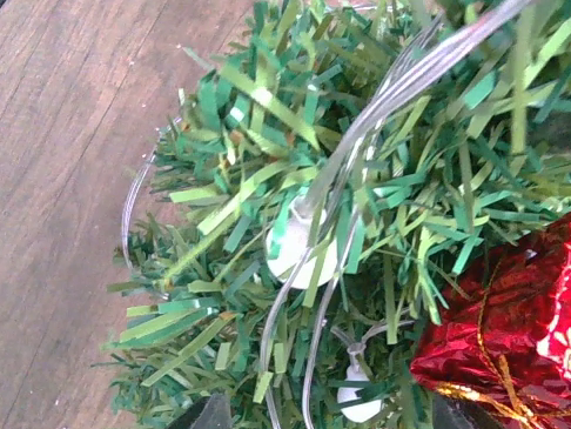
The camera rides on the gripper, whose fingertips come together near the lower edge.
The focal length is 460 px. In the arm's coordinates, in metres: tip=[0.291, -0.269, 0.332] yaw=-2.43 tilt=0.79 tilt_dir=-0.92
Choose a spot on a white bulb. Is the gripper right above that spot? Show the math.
White bulb: pixel (362, 413)
Going straight down, the gripper lands at: (327, 421)
Offset right in the image ≈ 0.009 m
Offset up in the image ≈ 0.001 m
Image right, in the arm's axes = (cos(yaw), sin(yaw)) = (cos(-2.43), sin(-2.43)) = (-0.757, -0.653)
Image up, in the arm's axes = (-sin(yaw), cos(yaw)) = (0.653, -0.757)
Move = offset right · image right + offset up · image up = 0.009 · (-0.757, -0.653) + 0.001 · (0.653, -0.757) = (-0.006, -0.007) m
Target = tip + move = (0.291, -0.269) + (-0.006, -0.007) = (0.285, -0.276) m
Length of the move = √((-0.006)² + (-0.007)²) = 0.009 m
Lined up (within 0.02 m)? 0.009 < 0.02, so yes
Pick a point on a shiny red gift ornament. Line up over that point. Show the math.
Shiny red gift ornament: pixel (557, 337)
Going straight down, the gripper lands at: (327, 421)
Offset right in the image ≈ 0.035 m
Offset up in the image ≈ 0.011 m
Image right, in the arm's axes = (cos(yaw), sin(yaw)) = (cos(-2.43), sin(-2.43)) = (-0.757, -0.653)
Image up, in the arm's axes = (-sin(yaw), cos(yaw)) = (0.653, -0.757)
Move = offset right · image right + offset up · image up = 0.035 · (-0.757, -0.653) + 0.011 · (0.653, -0.757) = (-0.019, -0.031) m
Target = tip + move = (0.291, -0.269) + (-0.019, -0.031) = (0.272, -0.300) m
Length of the move = √((-0.019)² + (-0.031)²) = 0.036 m
Lined up to begin with (within 0.02 m)? 0.036 ≥ 0.02, so no
